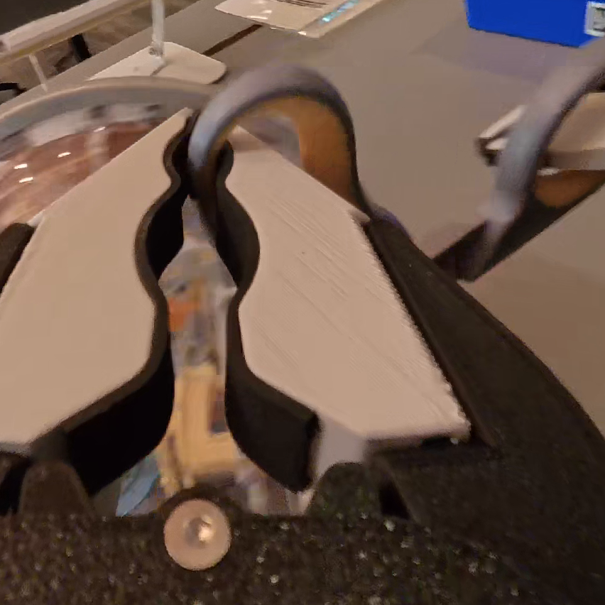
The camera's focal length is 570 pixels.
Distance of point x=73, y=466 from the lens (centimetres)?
6.9 centimetres
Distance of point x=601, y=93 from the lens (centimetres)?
15.8 centimetres
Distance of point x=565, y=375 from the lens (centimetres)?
33.4 centimetres
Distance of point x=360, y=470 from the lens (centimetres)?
6.8 centimetres
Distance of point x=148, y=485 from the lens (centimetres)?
19.0 centimetres
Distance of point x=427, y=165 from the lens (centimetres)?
45.0 centimetres
